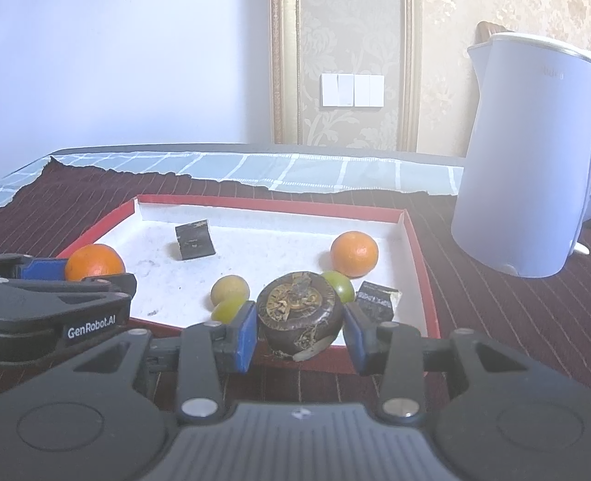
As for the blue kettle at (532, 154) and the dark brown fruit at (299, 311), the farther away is the blue kettle.
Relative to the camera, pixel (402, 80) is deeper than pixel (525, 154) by 58.9 centimetres.
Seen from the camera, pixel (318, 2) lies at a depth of 73.1 centimetres.
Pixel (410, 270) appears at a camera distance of 28.4 centimetres.
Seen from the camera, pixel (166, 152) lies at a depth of 67.8 centimetres.
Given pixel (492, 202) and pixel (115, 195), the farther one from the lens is pixel (115, 195).
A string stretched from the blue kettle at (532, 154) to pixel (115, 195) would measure 53.4 centimetres.
